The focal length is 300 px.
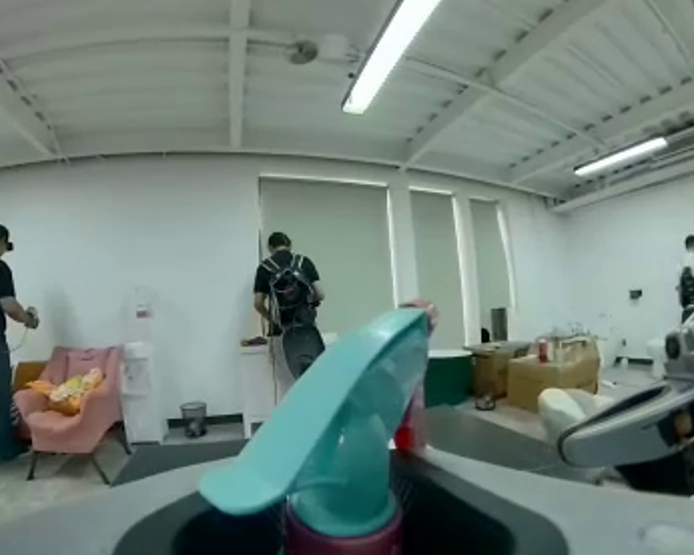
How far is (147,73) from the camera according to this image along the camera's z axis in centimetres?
186.2

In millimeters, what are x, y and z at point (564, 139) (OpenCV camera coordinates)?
(2624, -1722, 3115)

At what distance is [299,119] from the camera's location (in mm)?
2809

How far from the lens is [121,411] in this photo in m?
1.940

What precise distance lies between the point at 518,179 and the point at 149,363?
4859mm

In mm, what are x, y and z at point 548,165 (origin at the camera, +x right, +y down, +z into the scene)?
(2575, -1480, 3427)

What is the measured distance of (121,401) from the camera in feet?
6.568

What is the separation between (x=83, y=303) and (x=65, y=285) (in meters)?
0.261

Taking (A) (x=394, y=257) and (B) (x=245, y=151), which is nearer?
(B) (x=245, y=151)

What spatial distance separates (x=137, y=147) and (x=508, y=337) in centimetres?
503.3

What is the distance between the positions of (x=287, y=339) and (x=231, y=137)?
77.63 inches

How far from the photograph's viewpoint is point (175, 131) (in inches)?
104.79

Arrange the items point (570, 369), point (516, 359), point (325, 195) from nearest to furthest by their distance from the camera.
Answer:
point (570, 369) < point (516, 359) < point (325, 195)

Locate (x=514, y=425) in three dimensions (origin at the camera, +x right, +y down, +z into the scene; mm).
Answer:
(1410, 1214, 2171)

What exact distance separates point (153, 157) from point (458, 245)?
3748mm

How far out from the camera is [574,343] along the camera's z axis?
8.138 ft

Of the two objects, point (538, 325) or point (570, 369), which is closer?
point (570, 369)

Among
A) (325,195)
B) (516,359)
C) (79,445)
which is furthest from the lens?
(325,195)

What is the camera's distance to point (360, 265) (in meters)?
3.455

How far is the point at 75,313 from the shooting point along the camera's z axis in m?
2.217

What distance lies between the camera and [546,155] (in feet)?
11.268

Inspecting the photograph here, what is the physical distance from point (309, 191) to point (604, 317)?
4.479 meters

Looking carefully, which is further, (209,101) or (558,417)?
(209,101)
